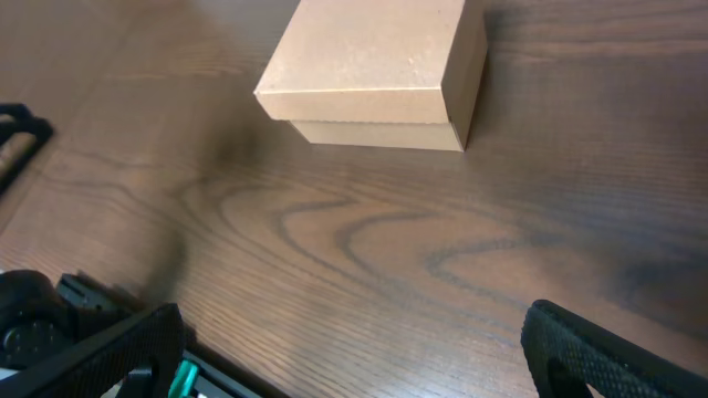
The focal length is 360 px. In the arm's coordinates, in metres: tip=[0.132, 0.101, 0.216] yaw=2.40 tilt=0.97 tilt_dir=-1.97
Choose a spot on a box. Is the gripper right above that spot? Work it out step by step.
Box: pixel (370, 79)
Going straight down, the gripper lands at: (481, 359)
Gap right in the image: about -0.043 m
Gap up in the image: about 0.213 m
Image right, in the arm's axes = (cos(yaw), sin(yaw)) = (cos(2.40), sin(2.40)) = (-0.737, 0.675)
Image up, in the arm's axes = (-sin(yaw), cos(yaw)) = (-0.675, -0.737)
Move = gap right * image right + gap up * image up = -0.043 * (-0.737, 0.675) + 0.213 * (-0.675, -0.737) = (-0.112, -0.186) m
New position = tip + move = (0.132, 0.101) + (-0.112, -0.186) = (0.020, -0.085) m
Distance to move = sqrt((-0.112)^2 + (-0.186)^2) = 0.217 m
Lined up (within 0.02 m)? 0.217 >= 0.02, so no
